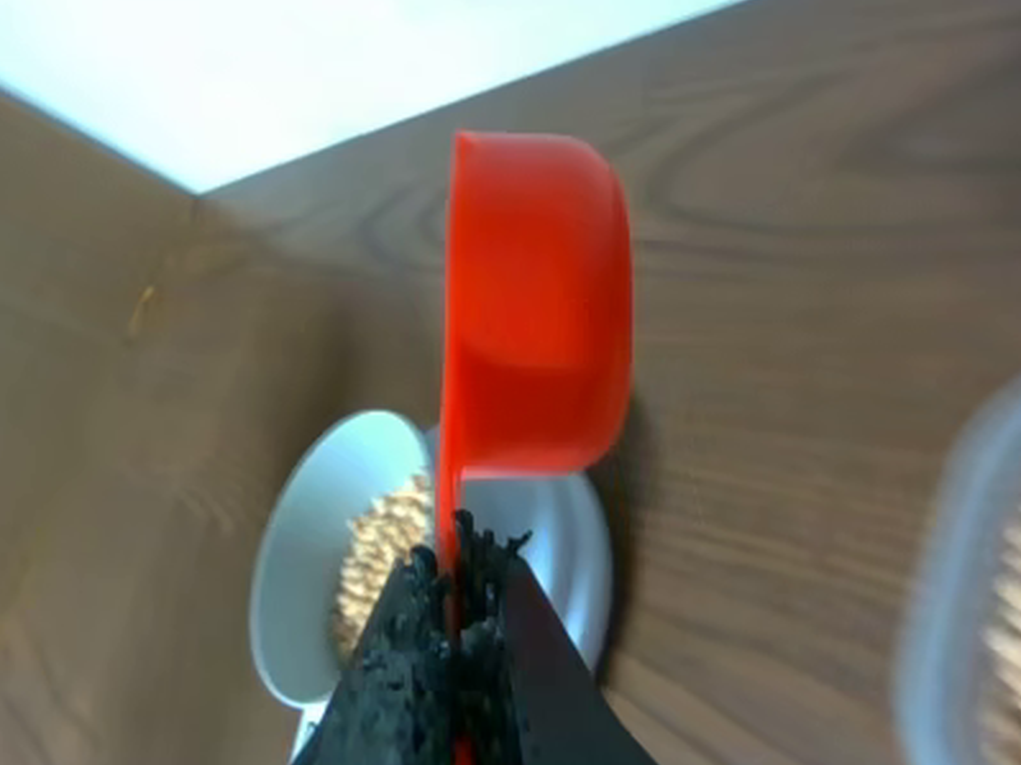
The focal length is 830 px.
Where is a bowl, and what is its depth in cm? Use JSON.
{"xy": [369, 456], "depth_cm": 37.9}
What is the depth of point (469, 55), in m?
0.559
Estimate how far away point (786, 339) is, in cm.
31.7
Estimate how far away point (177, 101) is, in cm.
83.1
